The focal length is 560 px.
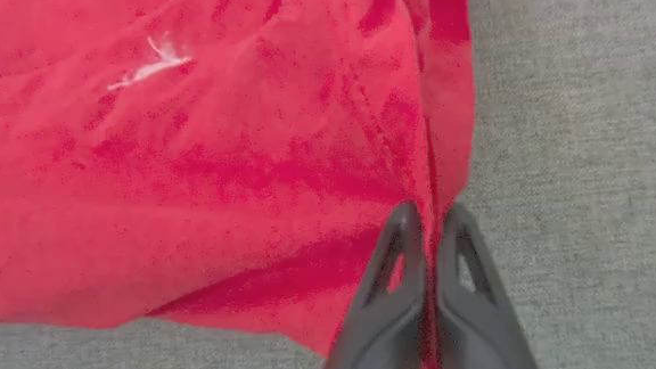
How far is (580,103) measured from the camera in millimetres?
144

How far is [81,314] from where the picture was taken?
0.548ft

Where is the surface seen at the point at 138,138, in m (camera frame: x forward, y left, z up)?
(0.158, 0.049, 0.012)

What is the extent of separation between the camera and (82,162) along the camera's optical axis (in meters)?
0.166

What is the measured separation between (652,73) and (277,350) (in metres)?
0.128

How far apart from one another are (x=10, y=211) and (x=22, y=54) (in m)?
0.054

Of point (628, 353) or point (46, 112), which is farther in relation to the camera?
point (46, 112)

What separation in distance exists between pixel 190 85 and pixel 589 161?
107 millimetres

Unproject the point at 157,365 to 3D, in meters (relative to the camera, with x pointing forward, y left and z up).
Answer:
(0.169, 0.046, -0.050)

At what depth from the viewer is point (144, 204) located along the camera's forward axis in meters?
0.161

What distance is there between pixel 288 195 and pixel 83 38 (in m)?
0.090

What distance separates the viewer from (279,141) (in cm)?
13.9

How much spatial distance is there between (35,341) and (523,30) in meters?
0.167

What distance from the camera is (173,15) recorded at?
0.550ft

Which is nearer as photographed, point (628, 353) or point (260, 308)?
point (628, 353)

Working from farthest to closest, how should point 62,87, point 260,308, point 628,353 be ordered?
1. point 62,87
2. point 260,308
3. point 628,353

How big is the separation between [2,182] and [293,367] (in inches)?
3.82

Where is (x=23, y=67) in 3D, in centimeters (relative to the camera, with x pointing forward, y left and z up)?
(19.0, 9.4, 3.7)

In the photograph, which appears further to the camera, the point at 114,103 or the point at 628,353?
the point at 114,103

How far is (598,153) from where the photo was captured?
0.141 metres

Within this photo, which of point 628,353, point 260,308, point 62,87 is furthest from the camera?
point 62,87

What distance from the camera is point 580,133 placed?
0.469ft

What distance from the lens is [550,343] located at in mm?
139
